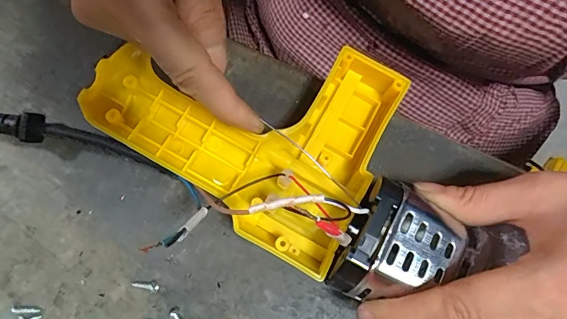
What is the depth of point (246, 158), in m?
0.206
